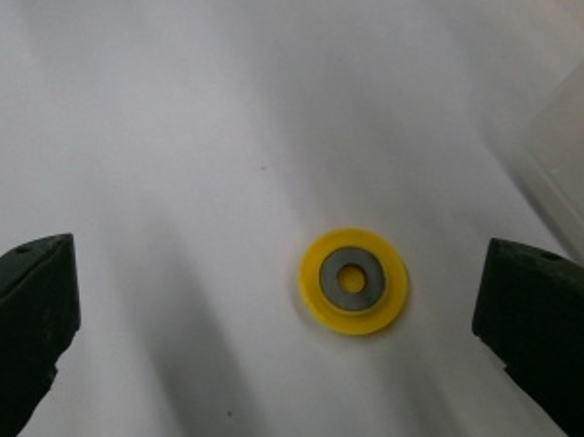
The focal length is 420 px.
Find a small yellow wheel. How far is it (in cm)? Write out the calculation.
Pixel: (352, 267)
Edges: (298, 281), (407, 281)
Apparent size = 407 - 298 = 109 px
True size ≈ 3.0 cm
Depth = focal length * true size / apparent size = 420 * 3.0 / 109 = 11.6 cm
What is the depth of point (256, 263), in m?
0.13
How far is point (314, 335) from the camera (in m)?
0.12
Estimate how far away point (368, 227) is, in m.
0.13
